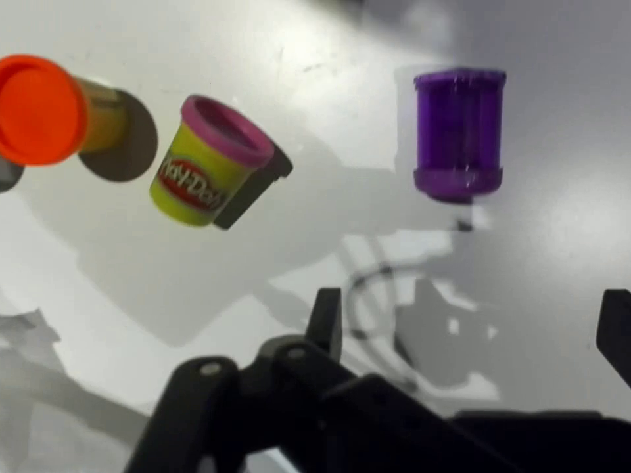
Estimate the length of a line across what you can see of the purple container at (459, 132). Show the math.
Real size ≈ 4.2 cm
Edges: (417, 134), (501, 136)
Apparent size = √((501 - 417)² + (136 - 134)²) = 84 px
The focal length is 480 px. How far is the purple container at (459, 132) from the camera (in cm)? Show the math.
Depth = focal length · real size / apparent size = 480 · 4.2 / 84 = 24.0 cm
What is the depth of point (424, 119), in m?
0.24
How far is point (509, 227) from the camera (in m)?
0.28
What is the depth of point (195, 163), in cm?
23.8
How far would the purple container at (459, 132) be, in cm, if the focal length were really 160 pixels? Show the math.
Depth = focal length · real size / apparent size = 160 · 4.2 / 84 = 8.0 cm
